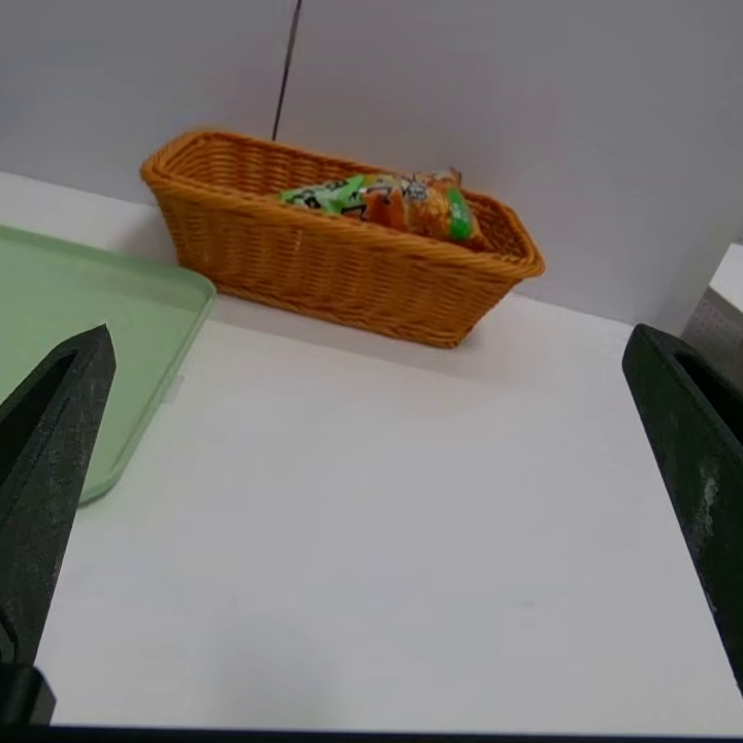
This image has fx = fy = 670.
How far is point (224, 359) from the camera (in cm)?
42.6
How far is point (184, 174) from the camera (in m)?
0.533
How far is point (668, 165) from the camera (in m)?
0.594
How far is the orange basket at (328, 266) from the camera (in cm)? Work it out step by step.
Actual size ≈ 25.4 cm
Edges: (153, 194), (515, 284)
Apparent size = sqrt((515 - 153)^2 + (284 - 194)^2) = 373 px
Distance = focal length * actual size / apparent size = 670 * 25.4 / 373 = 45.6 cm
